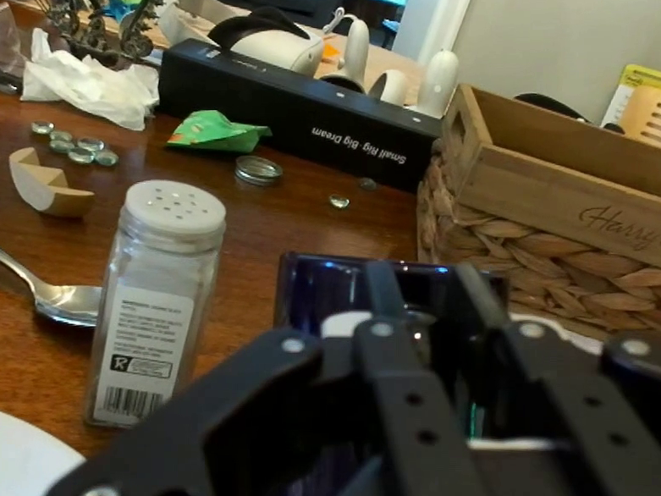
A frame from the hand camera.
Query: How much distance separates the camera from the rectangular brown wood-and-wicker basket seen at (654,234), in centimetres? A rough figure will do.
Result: 44 cm.
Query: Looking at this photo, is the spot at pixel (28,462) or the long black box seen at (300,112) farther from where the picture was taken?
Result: The long black box seen at (300,112) lies farther out.
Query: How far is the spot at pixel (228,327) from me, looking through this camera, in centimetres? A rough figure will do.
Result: Roughly 36 cm.
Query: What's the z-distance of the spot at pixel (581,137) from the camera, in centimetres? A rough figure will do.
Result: Around 60 cm.
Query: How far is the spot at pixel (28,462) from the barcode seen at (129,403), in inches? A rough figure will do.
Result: Around 2 in.
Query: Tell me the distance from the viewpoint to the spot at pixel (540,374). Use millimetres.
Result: It's 108 mm away.
